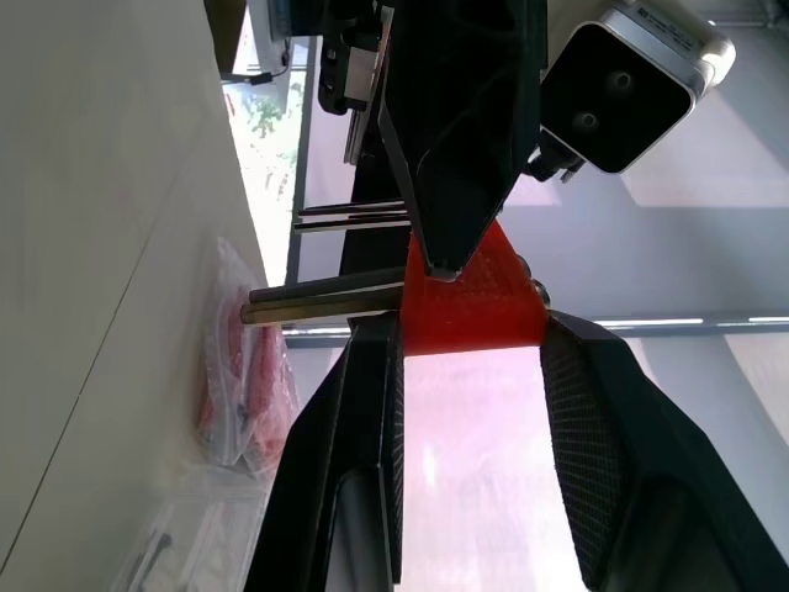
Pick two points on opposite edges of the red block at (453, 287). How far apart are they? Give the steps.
Real span ≈ 2.7 cm
Edge pixels: (404, 292), (533, 281)
Apparent span = √((533 - 404)² + (292 - 281)²) = 129 px
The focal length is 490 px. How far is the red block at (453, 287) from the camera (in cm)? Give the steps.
Depth = focal length · real span / apparent span = 490 · 2.7 / 129 = 10.3 cm
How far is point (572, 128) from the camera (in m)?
0.158
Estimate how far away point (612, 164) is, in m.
0.157
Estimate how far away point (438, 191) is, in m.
0.075
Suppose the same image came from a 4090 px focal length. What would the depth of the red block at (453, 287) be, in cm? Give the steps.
Depth = focal length · real span / apparent span = 4090 · 2.7 / 129 = 85.6 cm
